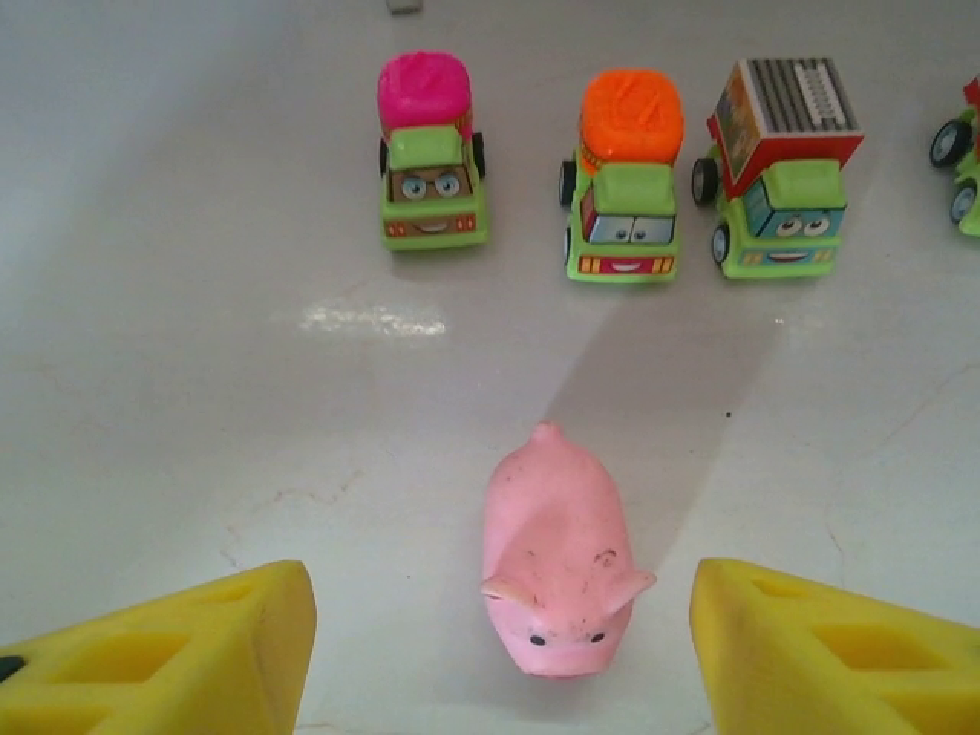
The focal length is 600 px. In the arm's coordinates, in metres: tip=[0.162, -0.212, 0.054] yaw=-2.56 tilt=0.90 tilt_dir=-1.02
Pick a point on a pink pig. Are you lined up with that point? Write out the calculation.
Pink pig: pixel (555, 570)
Going straight down, the gripper lands at: (498, 601)
Error right in the picture ≈ 0.011 m
Error up in the picture ≈ 0.006 m
Picture right, in the arm's axes = (cos(yaw), sin(yaw)) = (cos(-2.56), sin(-2.56)) = (-0.836, -0.549)
Picture up, in the arm's axes = (-sin(yaw), cos(yaw)) = (0.549, -0.836)
Move = error right × picture right + error up × picture up = 0.011 × (-0.836, -0.549) + 0.006 × (0.549, -0.836) = (-0.006, -0.011) m
New position = tip + move = (0.162, -0.212) + (-0.006, -0.011) = (0.156, -0.223) m
Distance to move = √((-0.006)² + (-0.011)²) = 0.013 m
Lined up (within 0.02 m)? 0.013 < 0.02, so yes
